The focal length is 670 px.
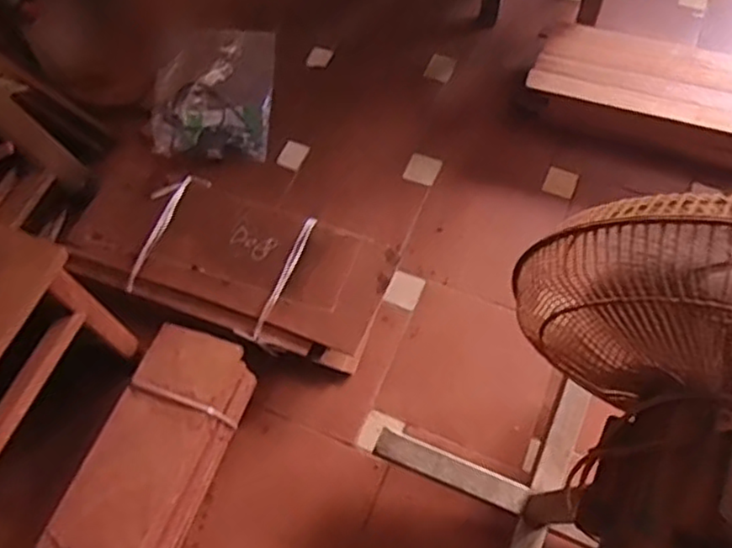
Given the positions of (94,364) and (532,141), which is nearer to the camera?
(94,364)

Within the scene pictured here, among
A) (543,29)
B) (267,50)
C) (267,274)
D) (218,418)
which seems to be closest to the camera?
(218,418)

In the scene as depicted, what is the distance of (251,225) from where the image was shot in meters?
1.378

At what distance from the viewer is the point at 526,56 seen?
1.549 metres

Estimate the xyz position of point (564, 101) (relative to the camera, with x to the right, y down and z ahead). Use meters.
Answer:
(0.437, -0.380, 1.468)

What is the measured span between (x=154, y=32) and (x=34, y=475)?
4.294 feet

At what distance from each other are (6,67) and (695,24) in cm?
154.2

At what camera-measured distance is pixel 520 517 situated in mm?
1117

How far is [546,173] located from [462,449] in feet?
2.103

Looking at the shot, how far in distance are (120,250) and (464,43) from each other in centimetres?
94.4

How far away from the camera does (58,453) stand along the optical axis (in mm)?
1197

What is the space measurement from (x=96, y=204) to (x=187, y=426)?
0.584m

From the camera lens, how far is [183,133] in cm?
156.5

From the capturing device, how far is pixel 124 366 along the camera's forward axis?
1.261 m

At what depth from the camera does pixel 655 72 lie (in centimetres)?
143.1

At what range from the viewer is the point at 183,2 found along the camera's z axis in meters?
1.916

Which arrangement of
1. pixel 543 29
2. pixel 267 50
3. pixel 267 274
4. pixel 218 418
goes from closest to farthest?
pixel 218 418
pixel 267 274
pixel 543 29
pixel 267 50

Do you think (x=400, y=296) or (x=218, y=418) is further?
(x=400, y=296)

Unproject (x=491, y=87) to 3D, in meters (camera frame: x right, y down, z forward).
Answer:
(0.298, -0.442, 1.583)

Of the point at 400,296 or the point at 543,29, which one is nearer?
the point at 400,296

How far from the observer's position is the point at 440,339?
52.54 inches

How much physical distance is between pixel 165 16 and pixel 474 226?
3.782 ft

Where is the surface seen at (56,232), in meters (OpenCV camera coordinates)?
(-0.665, -0.090, 1.436)
